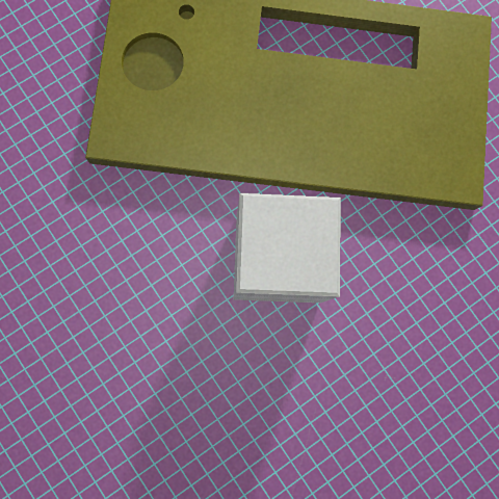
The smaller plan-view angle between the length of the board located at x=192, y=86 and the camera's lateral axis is 6°.
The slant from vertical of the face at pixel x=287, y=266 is 90°.
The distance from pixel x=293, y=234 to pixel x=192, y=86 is 0.102m.
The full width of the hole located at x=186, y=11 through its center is 0.008m.
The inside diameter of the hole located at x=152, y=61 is 0.031m.
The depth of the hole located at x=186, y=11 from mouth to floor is 0.006m.
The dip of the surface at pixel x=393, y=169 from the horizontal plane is 0°.
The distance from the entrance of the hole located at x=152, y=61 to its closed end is 0.005m.
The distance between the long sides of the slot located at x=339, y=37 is 0.024m.
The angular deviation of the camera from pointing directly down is 9°.
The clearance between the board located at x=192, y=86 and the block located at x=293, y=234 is 0.015m.
